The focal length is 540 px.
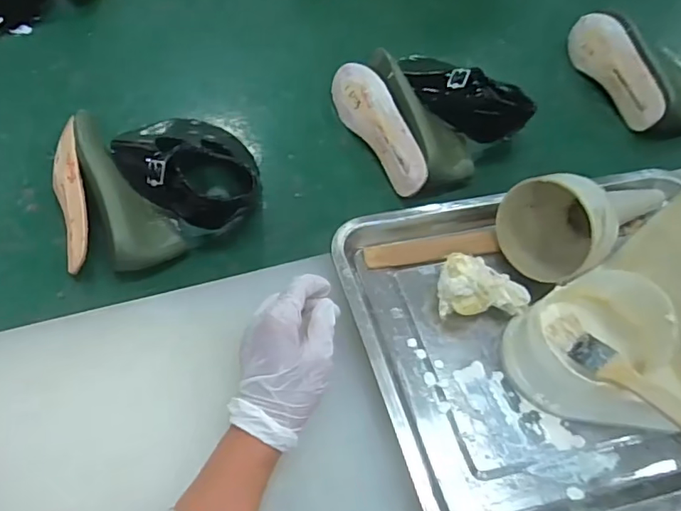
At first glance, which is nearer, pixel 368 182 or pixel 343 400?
pixel 343 400

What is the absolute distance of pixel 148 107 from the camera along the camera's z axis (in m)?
0.655

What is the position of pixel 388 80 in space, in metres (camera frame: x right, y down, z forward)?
(0.052, -0.203, 0.639)

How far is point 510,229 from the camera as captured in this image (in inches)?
20.67

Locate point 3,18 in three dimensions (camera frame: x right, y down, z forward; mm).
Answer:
(-467, -327, 687)

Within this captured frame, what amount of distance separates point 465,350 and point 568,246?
16.0 centimetres

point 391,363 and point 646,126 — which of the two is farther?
point 646,126

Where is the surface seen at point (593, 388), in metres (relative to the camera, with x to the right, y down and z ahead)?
(0.176, 0.095, 0.409)

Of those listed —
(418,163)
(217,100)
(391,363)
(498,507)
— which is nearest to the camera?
(498,507)

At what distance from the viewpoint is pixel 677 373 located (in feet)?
1.422

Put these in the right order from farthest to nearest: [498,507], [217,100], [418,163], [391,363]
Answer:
[217,100]
[418,163]
[391,363]
[498,507]

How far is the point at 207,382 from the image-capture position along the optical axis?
16.76 inches

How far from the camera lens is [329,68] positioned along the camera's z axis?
0.724 meters

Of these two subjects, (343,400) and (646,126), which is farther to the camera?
(646,126)

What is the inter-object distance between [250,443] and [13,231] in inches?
14.30

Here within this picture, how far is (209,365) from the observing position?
17.06 inches

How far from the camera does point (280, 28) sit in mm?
764

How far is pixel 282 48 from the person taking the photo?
73.7 cm

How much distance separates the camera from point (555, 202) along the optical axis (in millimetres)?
535

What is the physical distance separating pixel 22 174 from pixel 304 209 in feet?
1.062

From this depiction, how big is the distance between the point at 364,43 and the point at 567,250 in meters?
0.399

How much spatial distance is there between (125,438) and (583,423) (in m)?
0.352

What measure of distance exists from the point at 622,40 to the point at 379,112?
364 millimetres
